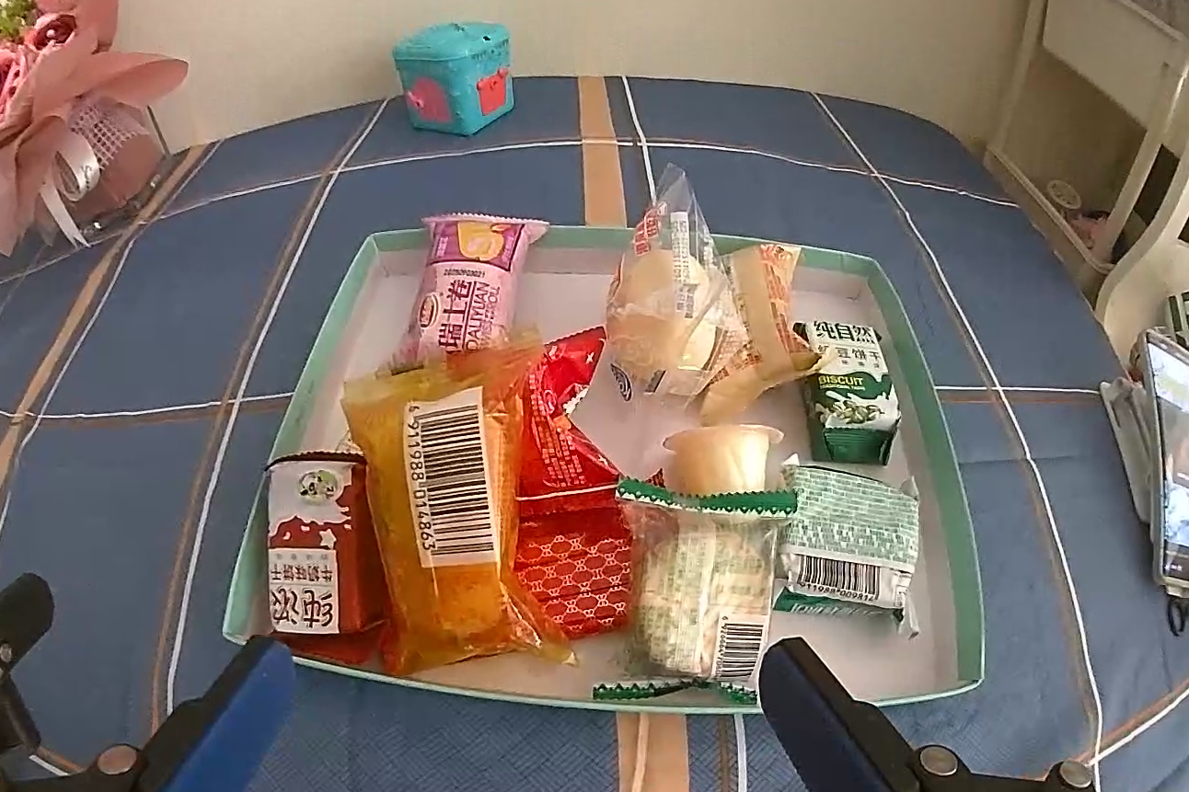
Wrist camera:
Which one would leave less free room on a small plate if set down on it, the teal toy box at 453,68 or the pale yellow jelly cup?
the teal toy box

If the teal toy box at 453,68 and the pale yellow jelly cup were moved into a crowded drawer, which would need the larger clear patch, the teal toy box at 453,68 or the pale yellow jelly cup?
the teal toy box

